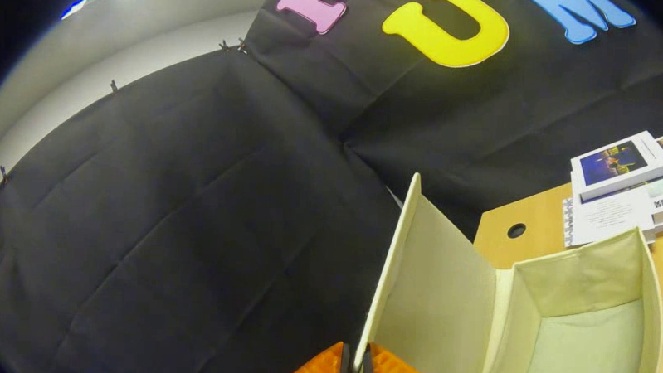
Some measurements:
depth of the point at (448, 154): 83 centimeters
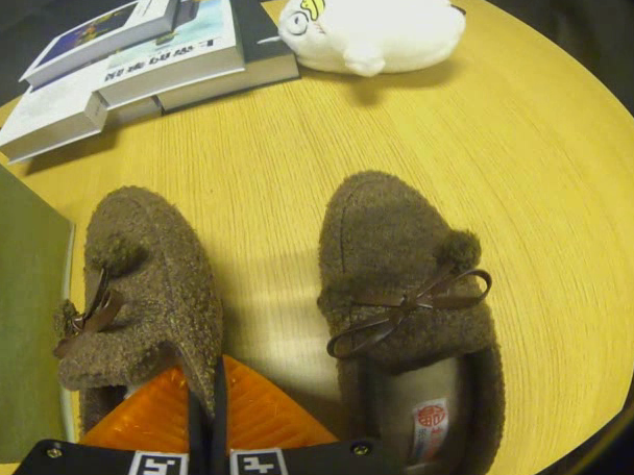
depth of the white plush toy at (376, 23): 25 centimeters
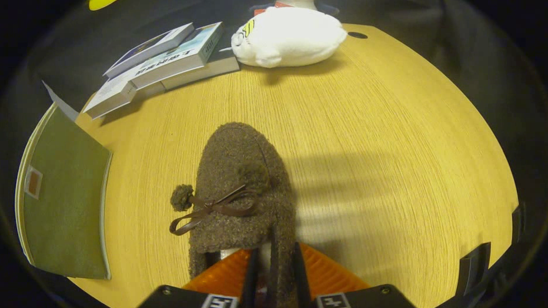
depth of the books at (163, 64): 27 centimeters
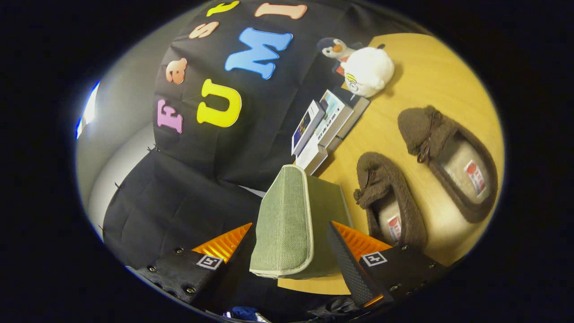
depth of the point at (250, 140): 92 centimeters
